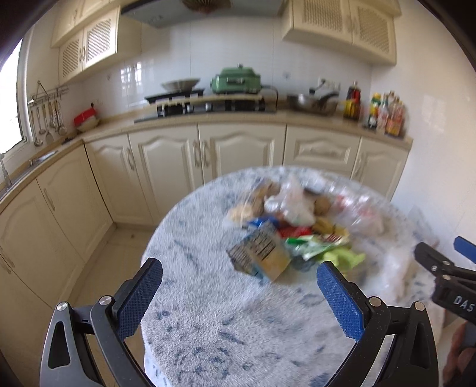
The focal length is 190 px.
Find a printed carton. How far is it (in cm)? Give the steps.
Location: (258, 253)
Opposite edges: (246, 236), (277, 278)
Size in the image = √((277 - 246)² + (278 - 236)²) = 52 px
Real size ≈ 6.9 cm
Distance from the camera = focal length · real size / size in the image = 190 · 6.9 / 52 = 25.2 cm
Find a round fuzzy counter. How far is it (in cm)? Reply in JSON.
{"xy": [208, 312], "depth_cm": 20.5}
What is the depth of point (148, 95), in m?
1.159
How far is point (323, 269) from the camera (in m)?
0.104
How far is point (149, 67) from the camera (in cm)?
100.8
